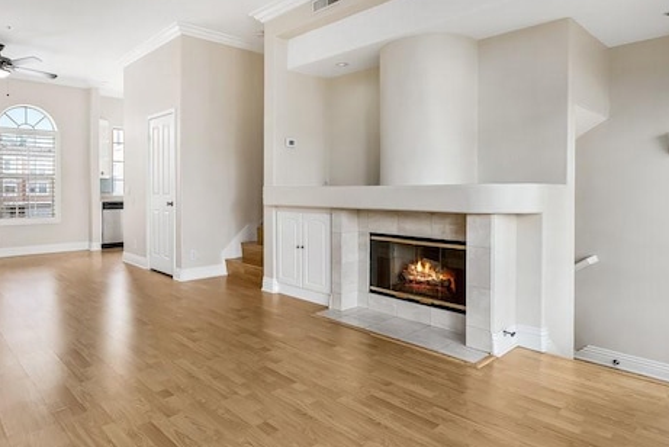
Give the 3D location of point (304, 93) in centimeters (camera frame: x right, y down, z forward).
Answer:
(-39, -159, 524)

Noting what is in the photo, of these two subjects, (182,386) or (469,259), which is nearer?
(182,386)

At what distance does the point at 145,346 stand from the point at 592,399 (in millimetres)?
2940

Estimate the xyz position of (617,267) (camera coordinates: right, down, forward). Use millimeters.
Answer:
(2671, 414, 4487)

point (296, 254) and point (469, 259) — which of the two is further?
point (296, 254)

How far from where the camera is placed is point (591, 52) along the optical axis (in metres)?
4.01

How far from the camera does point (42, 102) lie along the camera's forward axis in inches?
294

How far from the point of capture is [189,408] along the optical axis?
90.5 inches

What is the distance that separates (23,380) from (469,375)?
2.82 meters

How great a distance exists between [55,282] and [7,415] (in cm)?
373

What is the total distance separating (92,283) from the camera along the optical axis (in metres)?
5.27

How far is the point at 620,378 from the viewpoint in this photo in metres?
3.03

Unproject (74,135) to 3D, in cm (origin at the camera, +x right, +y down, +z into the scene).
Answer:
(-507, -171, 789)

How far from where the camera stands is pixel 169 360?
294cm

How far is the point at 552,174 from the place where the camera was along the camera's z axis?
12.3 feet

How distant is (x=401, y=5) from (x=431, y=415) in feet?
10.7

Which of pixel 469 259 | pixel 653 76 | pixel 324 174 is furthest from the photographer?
pixel 324 174

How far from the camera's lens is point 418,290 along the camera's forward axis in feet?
13.3

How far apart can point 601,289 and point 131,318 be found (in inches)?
179

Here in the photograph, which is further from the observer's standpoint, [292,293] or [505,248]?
[292,293]

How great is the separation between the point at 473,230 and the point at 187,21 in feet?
14.0

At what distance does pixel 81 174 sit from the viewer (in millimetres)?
8035

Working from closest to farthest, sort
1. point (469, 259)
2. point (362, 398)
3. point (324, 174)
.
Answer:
1. point (362, 398)
2. point (469, 259)
3. point (324, 174)
